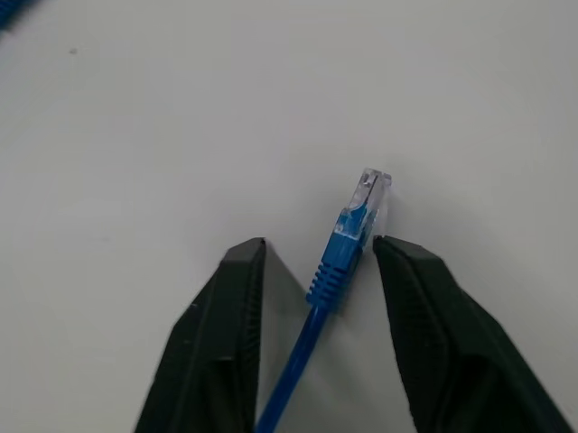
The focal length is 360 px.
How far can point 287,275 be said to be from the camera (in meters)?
0.10

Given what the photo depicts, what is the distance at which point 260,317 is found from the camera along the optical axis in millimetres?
81

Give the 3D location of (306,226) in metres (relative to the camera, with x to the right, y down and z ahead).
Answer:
(0.007, 0.003, 0.108)

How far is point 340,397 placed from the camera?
0.318 feet

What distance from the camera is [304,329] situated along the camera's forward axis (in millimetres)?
95

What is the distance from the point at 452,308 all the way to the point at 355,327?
1.63 inches

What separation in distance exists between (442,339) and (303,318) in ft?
0.15

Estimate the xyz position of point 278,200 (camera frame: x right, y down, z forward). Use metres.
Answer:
(-0.002, -0.005, 0.109)

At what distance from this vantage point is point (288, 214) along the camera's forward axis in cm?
10.8

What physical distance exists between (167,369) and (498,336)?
0.06 metres

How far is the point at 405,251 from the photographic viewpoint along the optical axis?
0.08 metres

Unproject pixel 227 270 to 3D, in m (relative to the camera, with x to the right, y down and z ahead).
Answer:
(-0.012, 0.011, 0.075)

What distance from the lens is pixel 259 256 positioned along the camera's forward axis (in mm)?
83

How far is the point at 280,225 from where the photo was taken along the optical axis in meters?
0.11

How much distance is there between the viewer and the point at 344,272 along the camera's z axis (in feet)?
0.31
